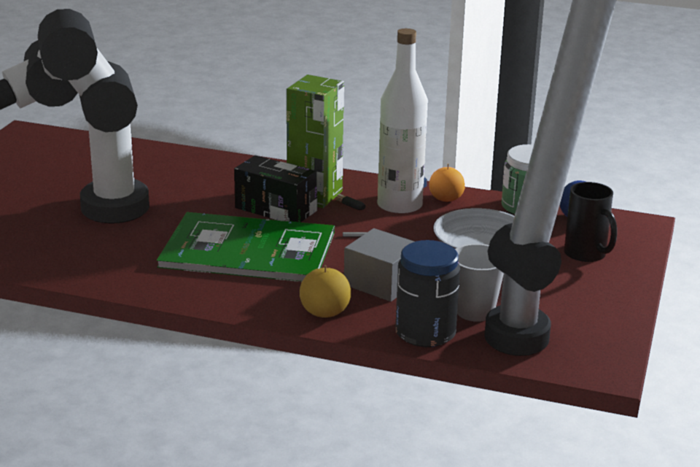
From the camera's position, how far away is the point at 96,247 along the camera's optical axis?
200.6 cm

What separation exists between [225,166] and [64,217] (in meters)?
0.32

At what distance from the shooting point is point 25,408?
3186 mm

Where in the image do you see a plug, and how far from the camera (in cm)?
[351, 202], 214.0 cm

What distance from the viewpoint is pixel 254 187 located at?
6.880 feet

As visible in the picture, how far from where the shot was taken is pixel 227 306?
1.86 m

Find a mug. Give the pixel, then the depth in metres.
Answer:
[590, 222], 1.962 metres

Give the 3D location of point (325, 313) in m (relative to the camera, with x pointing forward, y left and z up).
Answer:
(1.807, 0.034, -0.112)

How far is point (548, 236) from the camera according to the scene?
1.70 meters

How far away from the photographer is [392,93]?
6.728ft

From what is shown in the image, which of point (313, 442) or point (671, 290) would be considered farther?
point (671, 290)

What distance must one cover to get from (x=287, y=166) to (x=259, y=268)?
0.24 meters

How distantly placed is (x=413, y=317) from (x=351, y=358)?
10.7 centimetres

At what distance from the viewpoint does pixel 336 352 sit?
177.7cm

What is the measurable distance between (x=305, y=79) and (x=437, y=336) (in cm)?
56.1

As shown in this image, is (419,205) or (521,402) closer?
(419,205)

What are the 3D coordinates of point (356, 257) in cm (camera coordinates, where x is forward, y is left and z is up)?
(188.0, -1.0, -3.6)

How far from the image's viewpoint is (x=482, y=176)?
3.53m

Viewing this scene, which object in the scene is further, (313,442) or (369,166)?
(369,166)
